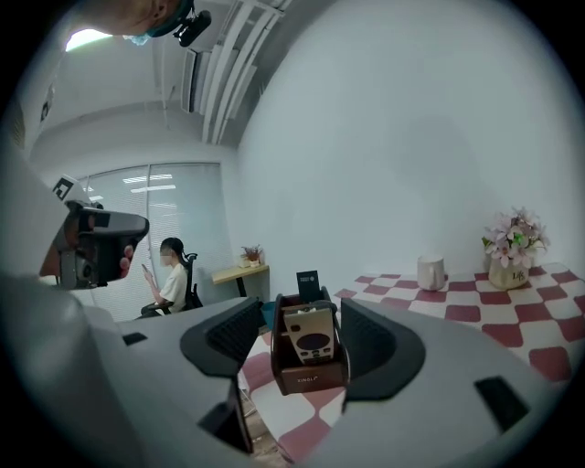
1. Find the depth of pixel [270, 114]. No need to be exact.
1.1 metres
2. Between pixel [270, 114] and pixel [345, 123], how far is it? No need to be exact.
0.9 metres
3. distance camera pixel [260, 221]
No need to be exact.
1.5 metres
